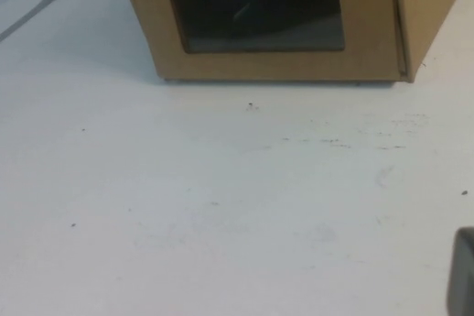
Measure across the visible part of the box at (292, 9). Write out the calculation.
True span ≈ 31.2 cm
Edges: (134, 9), (448, 9)
Apparent span = 448 − 134 = 314 px
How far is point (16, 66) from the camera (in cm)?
79.9
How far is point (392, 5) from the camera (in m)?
0.43
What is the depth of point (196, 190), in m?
0.44
